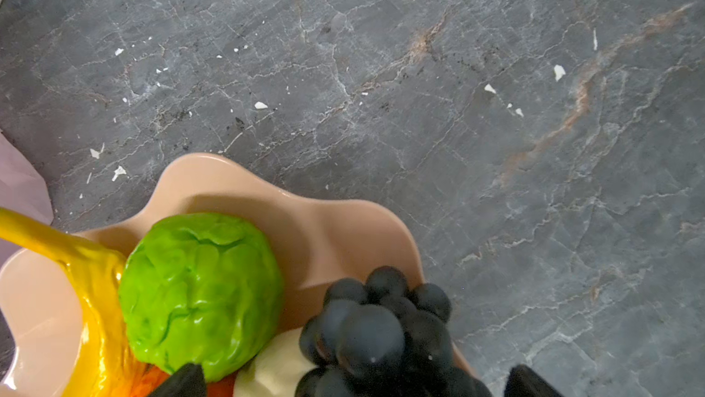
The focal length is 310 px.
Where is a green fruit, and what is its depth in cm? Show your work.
Pixel: (202, 282)
Edge pixels: (122, 277), (280, 312)
Apparent size = sqrt((280 - 122)^2 + (312 - 277)^2) = 162 px
Physical size ≈ 6.5 cm
Distance from the camera = focal length * physical size / apparent size = 310 * 6.5 / 162 = 12.4 cm
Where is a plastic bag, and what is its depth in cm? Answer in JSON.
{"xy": [4, 180], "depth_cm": 21.6}
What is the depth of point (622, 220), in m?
0.195
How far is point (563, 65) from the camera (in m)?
0.213
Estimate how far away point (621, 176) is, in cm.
19.9
